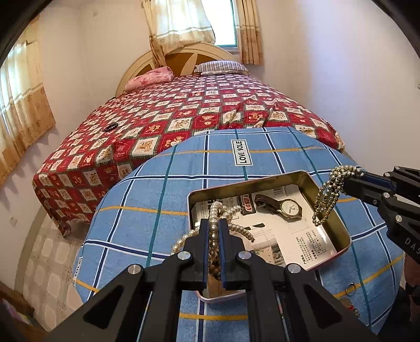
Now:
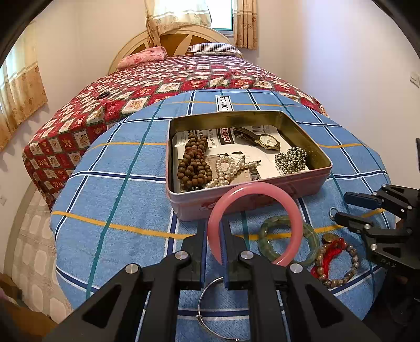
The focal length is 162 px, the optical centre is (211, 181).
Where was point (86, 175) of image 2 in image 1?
[105, 248]
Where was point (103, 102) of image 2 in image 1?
[111, 139]
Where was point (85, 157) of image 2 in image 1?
[99, 219]
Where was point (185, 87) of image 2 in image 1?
[197, 125]
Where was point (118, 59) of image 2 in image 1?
[125, 81]
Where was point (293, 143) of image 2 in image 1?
[315, 203]
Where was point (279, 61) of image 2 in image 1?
[286, 75]
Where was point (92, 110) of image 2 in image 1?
[100, 147]
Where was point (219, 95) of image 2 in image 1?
[235, 140]
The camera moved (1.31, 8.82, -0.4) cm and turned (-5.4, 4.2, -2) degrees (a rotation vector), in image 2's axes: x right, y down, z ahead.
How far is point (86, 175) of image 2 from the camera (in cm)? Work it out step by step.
In image 1: (105, 248)
Lens distortion: too large to triangulate
Depth ≈ 20.0 cm
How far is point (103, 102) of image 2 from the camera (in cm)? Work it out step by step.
In image 1: (111, 139)
Lens distortion: too large to triangulate
Depth ≈ 49.0 cm
